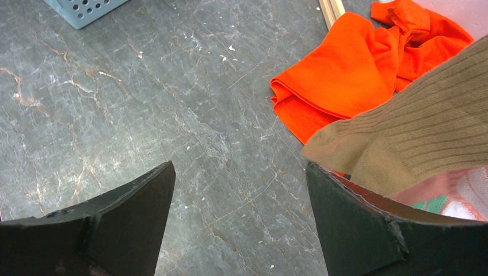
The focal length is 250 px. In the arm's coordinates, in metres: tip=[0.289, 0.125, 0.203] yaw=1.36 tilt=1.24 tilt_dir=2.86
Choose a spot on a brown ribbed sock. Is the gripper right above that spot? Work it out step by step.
Brown ribbed sock: at (417, 138)
Where the gripper would land: (211, 199)
Error right in the picture ≈ 0.121 m
Error up in the picture ≈ 0.023 m
Picture right, in the arm's axes = (cos(yaw), sin(yaw)) = (cos(1.36), sin(1.36)) = (0.209, 0.978)
Picture up, in the arm's axes = (-sin(yaw), cos(yaw)) = (-0.978, 0.209)
Move = error right · picture right + error up · picture up = 0.121 · (0.209, 0.978) + 0.023 · (-0.978, 0.209) = (0.003, 0.123) m
Goal = tip + move = (0.289, 0.125) + (0.003, 0.123) = (0.292, 0.248) m
Length of the move = √(0.003² + 0.123²) = 0.123 m
Lined up (within 0.02 m)? 0.123 ≥ 0.02, so no
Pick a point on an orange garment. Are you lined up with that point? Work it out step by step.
Orange garment: at (366, 61)
Where the gripper would land: (211, 199)
Error right in the picture ≈ 0.221 m
Error up in the picture ≈ 0.204 m
Picture right, in the arm's axes = (cos(yaw), sin(yaw)) = (cos(1.36), sin(1.36)) = (0.209, 0.978)
Picture up, in the arm's axes = (-sin(yaw), cos(yaw)) = (-0.978, 0.209)
Move = error right · picture right + error up · picture up = 0.221 · (0.209, 0.978) + 0.204 · (-0.978, 0.209) = (-0.153, 0.259) m
Goal = tip + move = (0.289, 0.125) + (-0.153, 0.259) = (0.136, 0.384) m
Length of the move = √((-0.153)² + 0.259²) = 0.301 m
Lined up (within 0.02 m)? 0.301 ≥ 0.02, so no
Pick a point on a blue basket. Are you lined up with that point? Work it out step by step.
Blue basket: at (80, 11)
Where the gripper would land: (211, 199)
Error right in the picture ≈ -0.198 m
Error up in the picture ≈ 0.251 m
Picture right, in the arm's axes = (cos(yaw), sin(yaw)) = (cos(1.36), sin(1.36)) = (0.209, 0.978)
Picture up, in the arm's axes = (-sin(yaw), cos(yaw)) = (-0.978, 0.209)
Move = error right · picture right + error up · picture up = -0.198 · (0.209, 0.978) + 0.251 · (-0.978, 0.209) = (-0.287, -0.141) m
Goal = tip + move = (0.289, 0.125) + (-0.287, -0.141) = (0.002, -0.016) m
Length of the move = √((-0.287)² + (-0.141)²) = 0.320 m
Lined up (within 0.02 m)? 0.320 ≥ 0.02, so no
